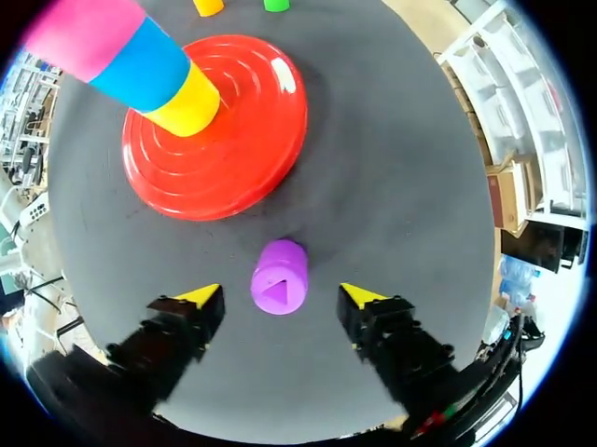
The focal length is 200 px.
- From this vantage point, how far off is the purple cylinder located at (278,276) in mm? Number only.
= 97
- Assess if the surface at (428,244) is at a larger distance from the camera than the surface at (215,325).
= yes
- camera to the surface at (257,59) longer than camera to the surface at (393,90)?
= no
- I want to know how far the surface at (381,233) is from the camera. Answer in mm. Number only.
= 145
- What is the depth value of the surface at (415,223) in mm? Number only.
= 143
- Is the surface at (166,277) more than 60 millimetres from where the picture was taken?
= yes
